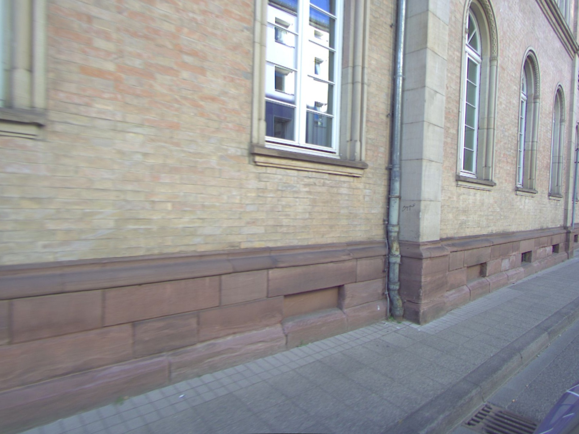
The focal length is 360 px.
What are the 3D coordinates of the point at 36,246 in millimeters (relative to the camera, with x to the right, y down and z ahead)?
(-1543, 174, 2191)

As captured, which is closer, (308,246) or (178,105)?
(178,105)

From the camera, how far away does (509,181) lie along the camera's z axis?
6739mm

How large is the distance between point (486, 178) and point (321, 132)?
3.09 meters

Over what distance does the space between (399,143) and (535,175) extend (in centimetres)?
561

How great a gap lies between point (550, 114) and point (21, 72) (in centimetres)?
1042

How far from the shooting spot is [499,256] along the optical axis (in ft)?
20.7

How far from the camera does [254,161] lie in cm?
320

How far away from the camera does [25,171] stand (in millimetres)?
2152

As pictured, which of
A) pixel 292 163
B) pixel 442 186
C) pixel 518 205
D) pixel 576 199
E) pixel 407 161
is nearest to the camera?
pixel 292 163

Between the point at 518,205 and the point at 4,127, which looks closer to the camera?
the point at 4,127

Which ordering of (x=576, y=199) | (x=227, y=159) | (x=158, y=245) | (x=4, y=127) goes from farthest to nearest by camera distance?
(x=576, y=199), (x=227, y=159), (x=158, y=245), (x=4, y=127)

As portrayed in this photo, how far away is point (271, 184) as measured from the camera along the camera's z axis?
3341 mm

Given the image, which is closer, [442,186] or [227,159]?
[227,159]

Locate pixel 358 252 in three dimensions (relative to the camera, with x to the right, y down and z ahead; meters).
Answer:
(0.76, 0.38, 3.99)

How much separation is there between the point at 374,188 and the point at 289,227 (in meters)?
1.38

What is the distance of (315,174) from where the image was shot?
366cm

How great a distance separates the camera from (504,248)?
6.35m

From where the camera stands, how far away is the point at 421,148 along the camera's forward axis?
14.0 feet

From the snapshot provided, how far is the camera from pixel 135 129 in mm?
2522

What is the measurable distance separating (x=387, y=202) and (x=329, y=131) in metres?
1.13

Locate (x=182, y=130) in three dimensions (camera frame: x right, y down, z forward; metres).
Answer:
(-0.82, -0.64, 2.75)

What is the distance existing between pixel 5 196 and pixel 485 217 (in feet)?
20.4
